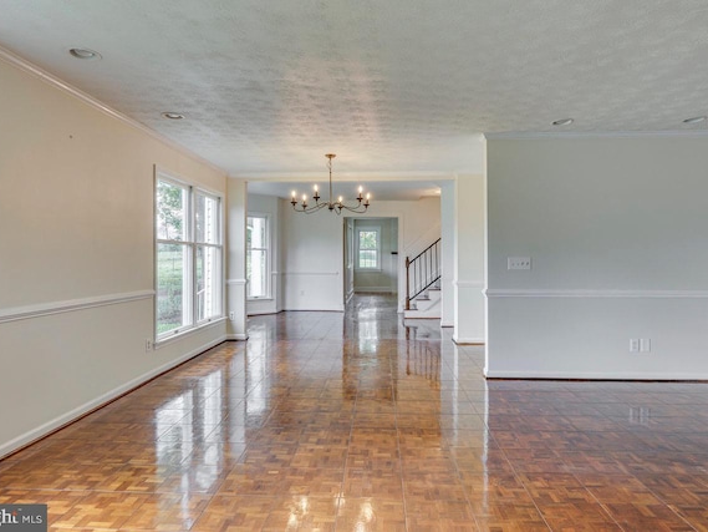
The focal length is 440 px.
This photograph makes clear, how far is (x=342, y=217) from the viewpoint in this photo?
10051 mm

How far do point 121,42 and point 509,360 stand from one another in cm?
398

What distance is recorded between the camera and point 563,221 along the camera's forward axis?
13.7 feet

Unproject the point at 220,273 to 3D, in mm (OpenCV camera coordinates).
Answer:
(-1855, 103, 6126)

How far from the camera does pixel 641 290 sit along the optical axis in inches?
163

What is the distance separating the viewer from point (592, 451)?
263 centimetres

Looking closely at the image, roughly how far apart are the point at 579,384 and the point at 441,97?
2891 mm

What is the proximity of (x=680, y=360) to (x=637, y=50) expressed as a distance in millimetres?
3084

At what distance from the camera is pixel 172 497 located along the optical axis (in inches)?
84.6

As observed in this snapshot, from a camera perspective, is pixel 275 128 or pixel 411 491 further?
pixel 275 128

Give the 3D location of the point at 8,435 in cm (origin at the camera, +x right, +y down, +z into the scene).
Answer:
(-204, 100, 261)

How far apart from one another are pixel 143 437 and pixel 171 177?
9.12 feet

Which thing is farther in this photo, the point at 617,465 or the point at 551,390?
the point at 551,390

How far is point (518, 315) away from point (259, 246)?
6.20 meters

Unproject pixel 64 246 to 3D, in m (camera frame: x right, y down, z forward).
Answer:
(-2.02, -0.14, 3.08)

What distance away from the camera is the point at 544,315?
4226mm

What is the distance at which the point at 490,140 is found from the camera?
421 centimetres

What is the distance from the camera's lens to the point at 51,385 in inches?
117

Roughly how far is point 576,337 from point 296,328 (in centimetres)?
453

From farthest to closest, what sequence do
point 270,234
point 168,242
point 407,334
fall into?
point 270,234, point 407,334, point 168,242

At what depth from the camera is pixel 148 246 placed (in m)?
4.24

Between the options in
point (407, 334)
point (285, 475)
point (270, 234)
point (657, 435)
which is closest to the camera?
point (285, 475)

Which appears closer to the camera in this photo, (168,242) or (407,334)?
(168,242)
